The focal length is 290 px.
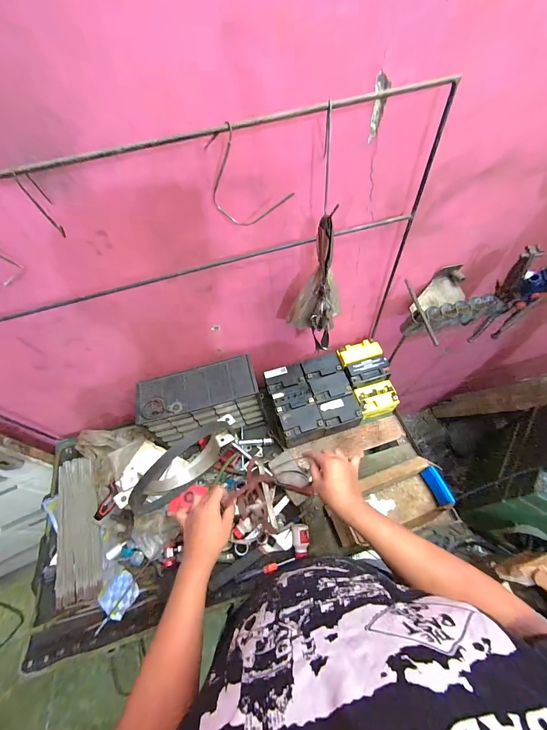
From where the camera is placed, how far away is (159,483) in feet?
2.358

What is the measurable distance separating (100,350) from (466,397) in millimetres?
1514

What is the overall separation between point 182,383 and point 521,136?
85.0cm

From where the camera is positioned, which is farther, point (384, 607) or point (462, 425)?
point (462, 425)

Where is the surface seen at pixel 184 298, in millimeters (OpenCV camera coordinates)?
(-198, -147, 645)

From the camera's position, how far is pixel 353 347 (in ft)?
2.775

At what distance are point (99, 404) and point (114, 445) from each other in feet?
0.409

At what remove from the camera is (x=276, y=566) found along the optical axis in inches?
25.97

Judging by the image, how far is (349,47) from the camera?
14.33 inches

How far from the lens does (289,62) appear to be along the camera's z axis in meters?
0.364

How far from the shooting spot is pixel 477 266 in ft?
2.461

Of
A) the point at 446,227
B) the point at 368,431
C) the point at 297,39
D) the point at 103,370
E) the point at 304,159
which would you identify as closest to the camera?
the point at 297,39

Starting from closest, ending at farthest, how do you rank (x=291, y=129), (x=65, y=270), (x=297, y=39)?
(x=297, y=39), (x=291, y=129), (x=65, y=270)

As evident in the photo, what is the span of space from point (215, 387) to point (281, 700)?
56.8cm

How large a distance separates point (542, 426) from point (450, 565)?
0.929m

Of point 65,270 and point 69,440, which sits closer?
point 65,270

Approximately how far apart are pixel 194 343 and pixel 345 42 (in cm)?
59.5

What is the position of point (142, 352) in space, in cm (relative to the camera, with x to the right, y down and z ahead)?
(-33.0, -3.1, 72.9)

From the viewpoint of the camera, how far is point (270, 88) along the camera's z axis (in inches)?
14.87

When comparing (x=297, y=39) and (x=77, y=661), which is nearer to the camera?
(x=297, y=39)

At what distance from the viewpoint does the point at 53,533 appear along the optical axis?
2.408 feet

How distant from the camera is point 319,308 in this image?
1.951 ft

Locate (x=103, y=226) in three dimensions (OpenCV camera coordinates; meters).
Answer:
(-0.266, -0.216, 0.454)
